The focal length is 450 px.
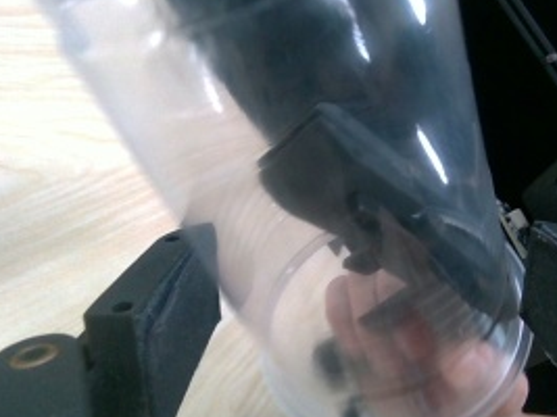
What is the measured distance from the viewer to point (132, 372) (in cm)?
7.0

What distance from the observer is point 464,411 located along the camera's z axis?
12.4 centimetres

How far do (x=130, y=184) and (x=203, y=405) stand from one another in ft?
0.471

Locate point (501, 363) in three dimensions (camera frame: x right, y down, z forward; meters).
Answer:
(0.063, 0.044, 0.121)

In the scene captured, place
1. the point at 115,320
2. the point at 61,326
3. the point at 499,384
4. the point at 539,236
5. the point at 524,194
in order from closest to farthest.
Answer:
the point at 115,320, the point at 539,236, the point at 499,384, the point at 524,194, the point at 61,326

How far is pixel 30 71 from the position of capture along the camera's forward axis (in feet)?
0.957

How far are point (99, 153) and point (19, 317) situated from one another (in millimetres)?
126

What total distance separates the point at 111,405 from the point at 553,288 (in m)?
0.083

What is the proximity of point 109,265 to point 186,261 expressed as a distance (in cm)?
17.7

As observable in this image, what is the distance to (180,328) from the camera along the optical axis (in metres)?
0.083

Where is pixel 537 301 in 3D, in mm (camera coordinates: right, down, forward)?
(55, 20, 90)

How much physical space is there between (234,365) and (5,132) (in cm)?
17.7

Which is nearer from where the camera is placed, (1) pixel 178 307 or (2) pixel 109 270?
(1) pixel 178 307

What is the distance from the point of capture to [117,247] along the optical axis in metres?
0.261

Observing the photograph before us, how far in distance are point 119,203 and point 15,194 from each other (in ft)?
0.194

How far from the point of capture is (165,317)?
2.99 inches

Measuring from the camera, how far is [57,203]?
0.247 meters

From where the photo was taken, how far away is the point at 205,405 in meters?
0.238

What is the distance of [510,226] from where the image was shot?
0.173 m

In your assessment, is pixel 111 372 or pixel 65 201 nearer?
pixel 111 372

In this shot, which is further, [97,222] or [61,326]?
[97,222]

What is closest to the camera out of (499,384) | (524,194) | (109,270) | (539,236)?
(539,236)

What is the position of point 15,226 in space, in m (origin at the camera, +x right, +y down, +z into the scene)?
(-0.120, 0.008, 0.222)
